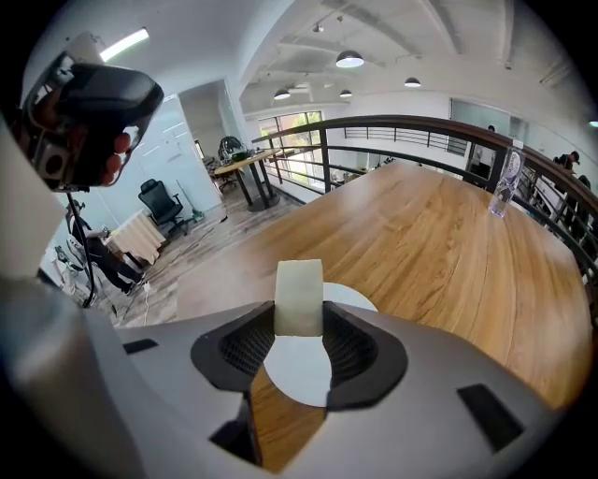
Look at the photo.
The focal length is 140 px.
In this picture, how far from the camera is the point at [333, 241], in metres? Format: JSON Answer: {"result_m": 0.272}
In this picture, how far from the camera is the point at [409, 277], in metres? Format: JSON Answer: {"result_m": 0.182}
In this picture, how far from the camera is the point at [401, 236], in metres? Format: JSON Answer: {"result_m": 0.244}
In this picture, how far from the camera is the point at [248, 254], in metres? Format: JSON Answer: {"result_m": 0.291}
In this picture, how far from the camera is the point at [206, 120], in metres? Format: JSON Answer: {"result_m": 3.169}
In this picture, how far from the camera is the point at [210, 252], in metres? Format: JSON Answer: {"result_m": 1.525}
